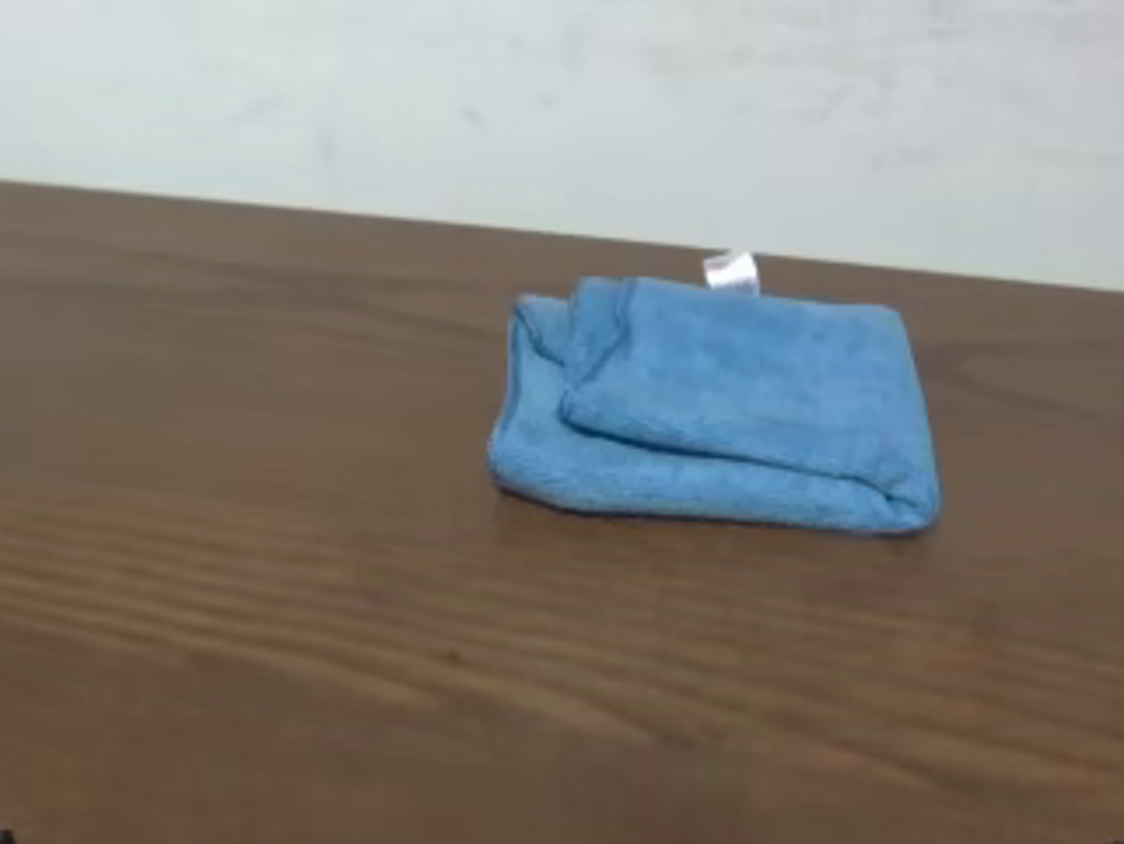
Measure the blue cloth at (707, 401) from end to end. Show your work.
Real span ≈ 15.5 cm
Edge pixels: (510, 386), (925, 418)
Span in pixels = √((925 - 510)² + (418 - 386)²) = 416 px
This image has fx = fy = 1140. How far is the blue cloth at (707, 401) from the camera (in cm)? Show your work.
Distance from the camera = focal length × real span / span in pixels = 1140 × 15.5 / 416 = 42.5 cm
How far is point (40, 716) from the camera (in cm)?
32.3
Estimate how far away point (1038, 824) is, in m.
0.30
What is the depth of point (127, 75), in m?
0.65
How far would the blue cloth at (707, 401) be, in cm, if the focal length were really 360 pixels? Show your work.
Distance from the camera = focal length × real span / span in pixels = 360 × 15.5 / 416 = 13.4 cm
